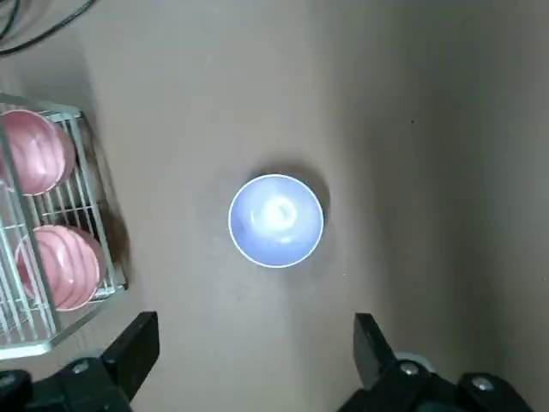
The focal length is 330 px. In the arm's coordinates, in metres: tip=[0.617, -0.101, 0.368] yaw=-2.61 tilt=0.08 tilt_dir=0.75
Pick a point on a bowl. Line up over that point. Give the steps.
Bowl: at (275, 212)
Going straight down, the gripper lands at: (292, 210)
Offset right in the image ≈ -0.025 m
Offset up in the image ≈ -0.004 m
Image right, in the arm's axes = (cos(yaw), sin(yaw)) = (cos(-2.61), sin(-2.61)) = (-0.862, -0.507)
Image up, in the arm's axes = (-sin(yaw), cos(yaw)) = (0.507, -0.862)
Move = offset right × image right + offset up × image up = -0.025 × (-0.862, -0.507) + (-0.004) × (0.507, -0.862) = (0.020, 0.016) m
Goal = tip + move = (0.617, -0.101) + (0.020, 0.016) = (0.637, -0.085) m
Distance to move = √(0.020² + 0.016²) = 0.026 m
Already lined up (within 0.02 m)? 0.026 ≥ 0.02, so no
